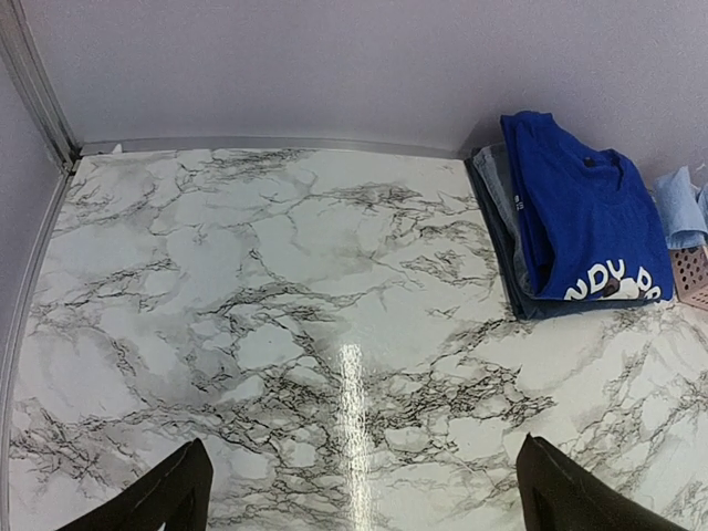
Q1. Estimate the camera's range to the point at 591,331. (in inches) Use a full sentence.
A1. The point at 591,331 appears at a camera distance of 15.1 in.

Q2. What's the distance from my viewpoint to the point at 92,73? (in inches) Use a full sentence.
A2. The scene depth at the point at 92,73 is 12.5 in.

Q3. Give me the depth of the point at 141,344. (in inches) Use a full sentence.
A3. In camera coordinates, the point at 141,344 has a depth of 11.6 in.

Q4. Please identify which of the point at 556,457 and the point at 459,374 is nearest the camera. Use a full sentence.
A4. Out of the point at 556,457 and the point at 459,374, closest to the camera is the point at 556,457.

